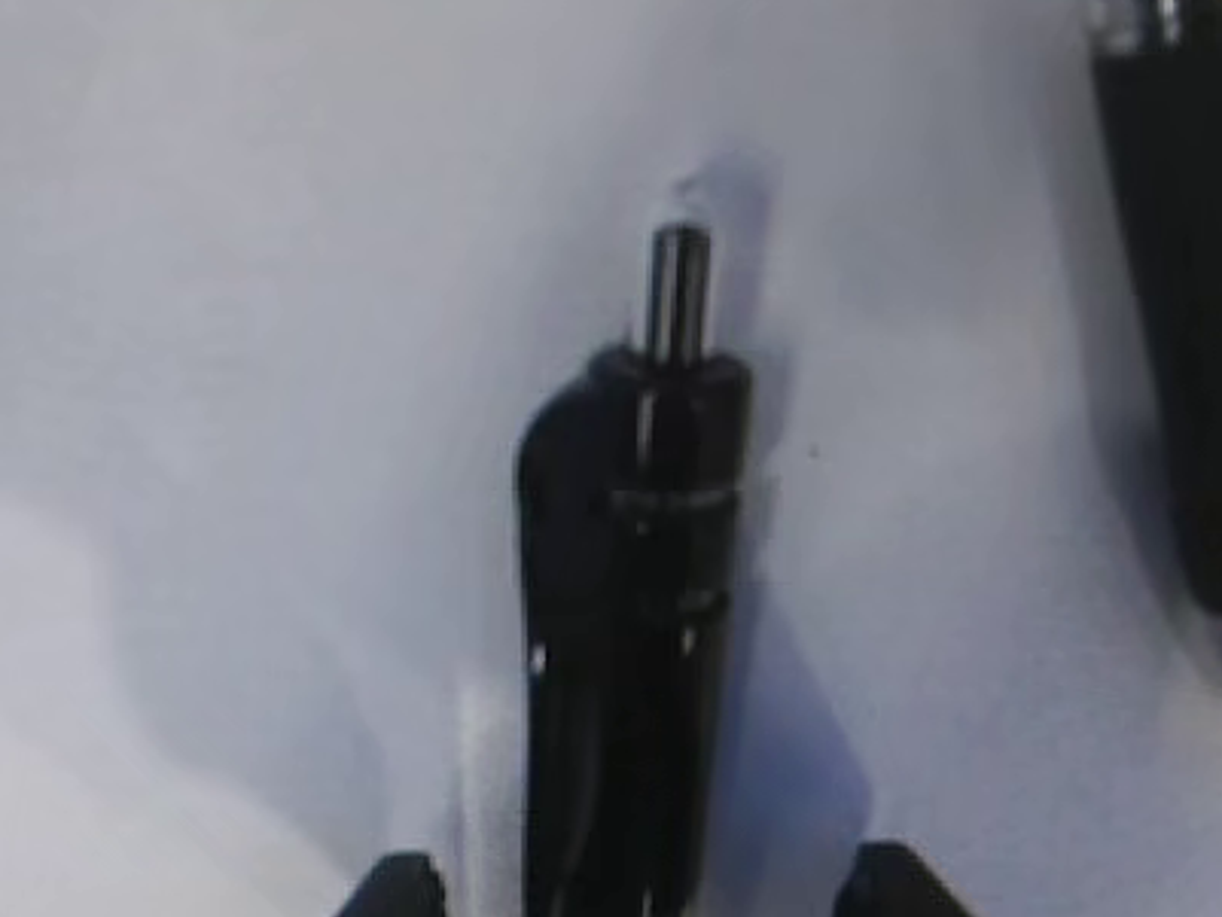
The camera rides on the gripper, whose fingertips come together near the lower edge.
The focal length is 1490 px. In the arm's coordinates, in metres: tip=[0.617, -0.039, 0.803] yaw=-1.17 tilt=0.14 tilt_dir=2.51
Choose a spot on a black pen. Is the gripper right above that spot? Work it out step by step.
Black pen: at (1190, 10)
Where the gripper would land: (628, 891)
Offset right in the picture ≈ 0.033 m
Offset up in the picture ≈ 0.067 m
Picture right, in the arm's axes = (cos(yaw), sin(yaw)) = (cos(-1.17), sin(-1.17)) = (0.390, -0.921)
Picture up, in the arm's axes = (-sin(yaw), cos(yaw)) = (0.921, 0.390)
Move = offset right × picture right + offset up × picture up = 0.033 × (0.390, -0.921) + 0.067 × (0.921, 0.390) = (0.075, -0.004) m
New position = tip + move = (0.617, -0.039) + (0.075, -0.004) = (0.692, -0.043) m
Distance to move = √(0.075² + (-0.004)²) = 0.075 m
Lined up (within 0.02 m)? 0.075 ≥ 0.02, so no
